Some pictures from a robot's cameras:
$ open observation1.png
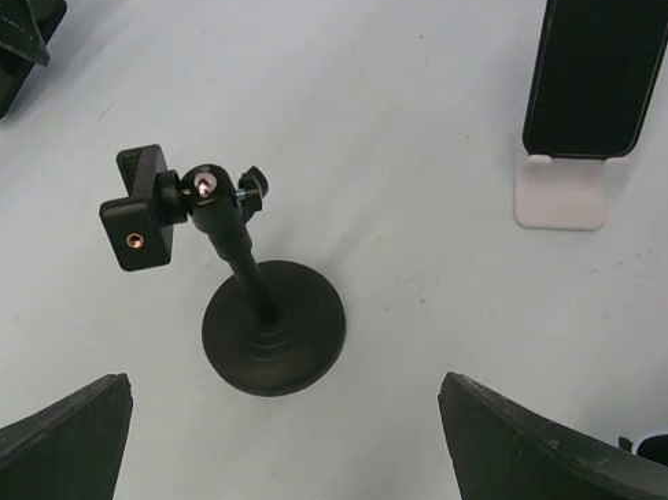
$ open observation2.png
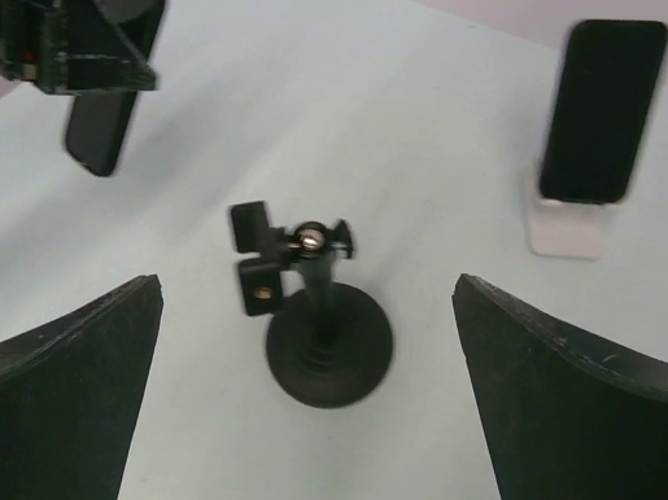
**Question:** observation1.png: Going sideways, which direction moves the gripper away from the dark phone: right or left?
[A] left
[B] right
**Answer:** A

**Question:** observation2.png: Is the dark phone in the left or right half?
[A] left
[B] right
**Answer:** B

